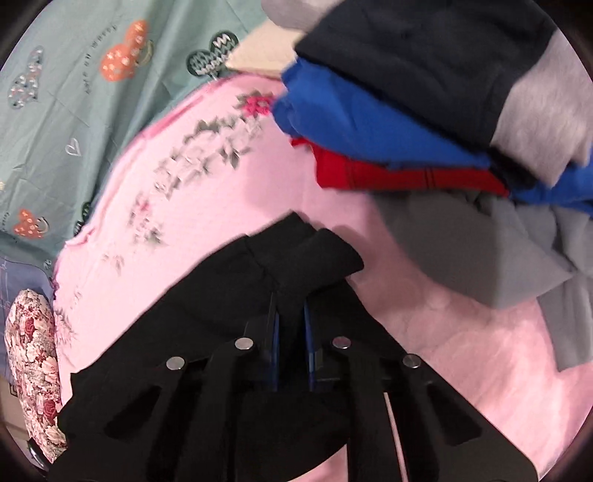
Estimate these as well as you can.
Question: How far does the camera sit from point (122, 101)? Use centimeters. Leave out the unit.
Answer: 34.3

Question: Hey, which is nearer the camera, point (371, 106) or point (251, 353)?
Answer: point (251, 353)

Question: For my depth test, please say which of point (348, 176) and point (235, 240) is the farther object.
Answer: point (235, 240)

